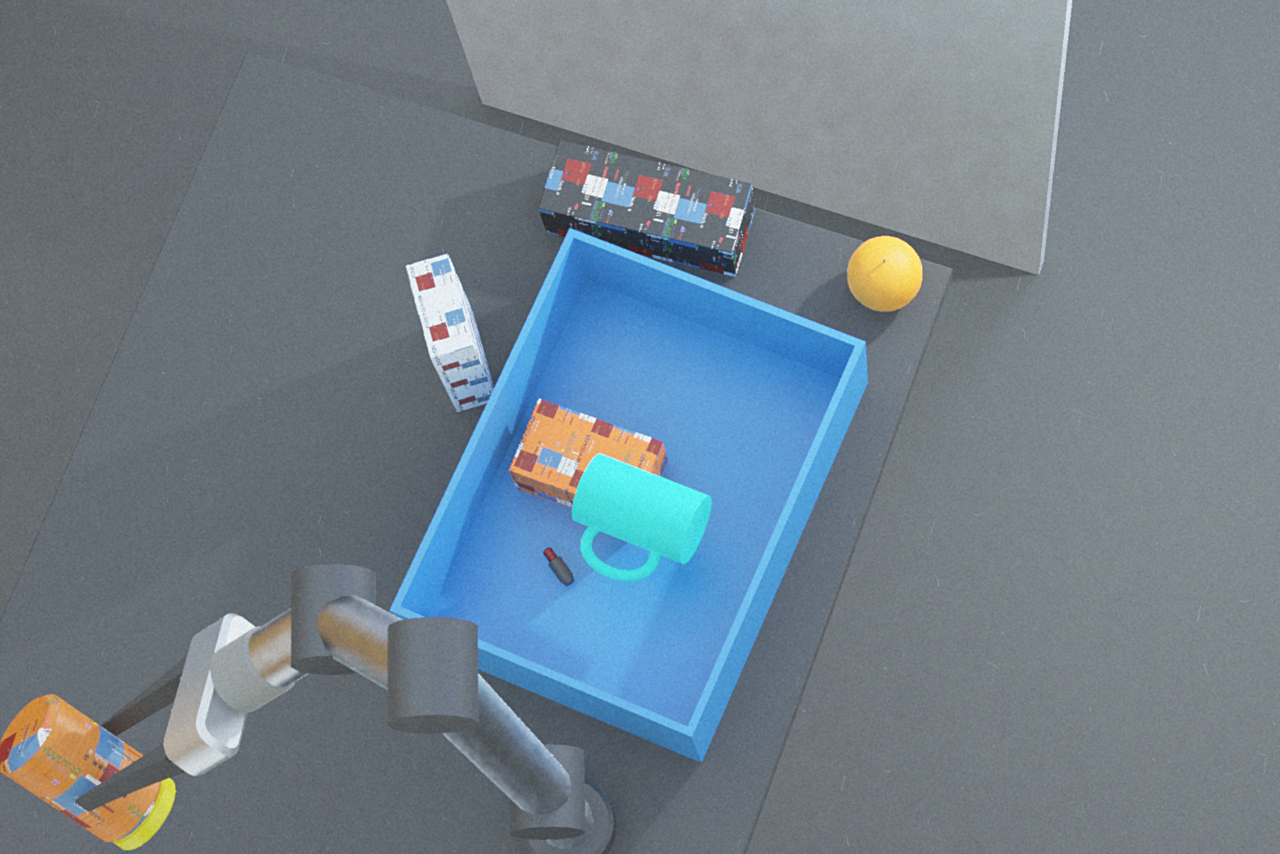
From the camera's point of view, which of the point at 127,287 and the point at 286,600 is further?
the point at 127,287

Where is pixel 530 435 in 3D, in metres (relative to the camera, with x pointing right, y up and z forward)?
(-0.103, -0.008, 2.794)

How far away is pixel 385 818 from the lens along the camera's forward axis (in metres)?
2.765

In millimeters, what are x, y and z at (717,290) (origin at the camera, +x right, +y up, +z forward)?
(72, 127, 2763)

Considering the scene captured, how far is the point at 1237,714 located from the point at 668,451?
1091 millimetres

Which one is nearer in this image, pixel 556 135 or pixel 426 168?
pixel 426 168

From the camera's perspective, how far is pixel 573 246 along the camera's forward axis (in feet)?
9.202

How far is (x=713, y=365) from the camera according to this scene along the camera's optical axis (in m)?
2.865

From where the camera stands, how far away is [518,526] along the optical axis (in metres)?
2.835

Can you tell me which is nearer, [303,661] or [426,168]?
[303,661]

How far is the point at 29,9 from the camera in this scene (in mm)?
4053

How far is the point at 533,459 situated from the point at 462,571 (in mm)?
133

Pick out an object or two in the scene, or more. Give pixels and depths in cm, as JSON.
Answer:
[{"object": "box", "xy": [450, 332], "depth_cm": 272.9}, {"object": "mug", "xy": [638, 514], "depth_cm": 269.1}]

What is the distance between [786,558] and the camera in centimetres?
277.8

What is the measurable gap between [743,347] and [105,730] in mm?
767

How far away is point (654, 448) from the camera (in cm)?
277.9

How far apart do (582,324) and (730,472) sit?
0.688ft

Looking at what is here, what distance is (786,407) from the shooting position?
284.6cm
